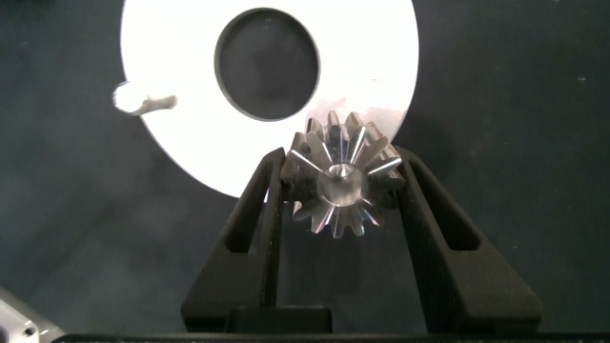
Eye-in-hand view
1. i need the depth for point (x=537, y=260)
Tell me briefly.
Roughly 0.173 meters from the viewpoint.
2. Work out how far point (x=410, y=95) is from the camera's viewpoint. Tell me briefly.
It's 0.144 meters away.
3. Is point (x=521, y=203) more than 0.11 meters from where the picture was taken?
yes
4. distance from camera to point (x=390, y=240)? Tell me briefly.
Roughly 0.177 meters.
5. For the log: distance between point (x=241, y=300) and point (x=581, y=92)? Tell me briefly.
Estimated: 0.174 meters.
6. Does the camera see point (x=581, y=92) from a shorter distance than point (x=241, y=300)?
no
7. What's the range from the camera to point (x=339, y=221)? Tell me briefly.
Point (x=339, y=221) sits about 0.108 meters away.
